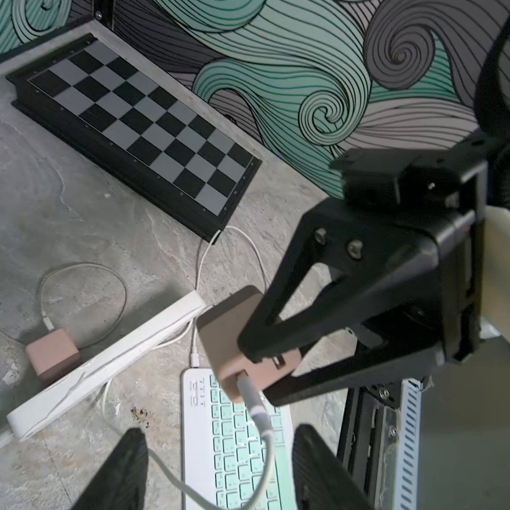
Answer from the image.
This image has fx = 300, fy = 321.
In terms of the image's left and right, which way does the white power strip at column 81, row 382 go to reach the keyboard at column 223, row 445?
Right.
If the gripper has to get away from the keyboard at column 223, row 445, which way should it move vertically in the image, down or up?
Up.
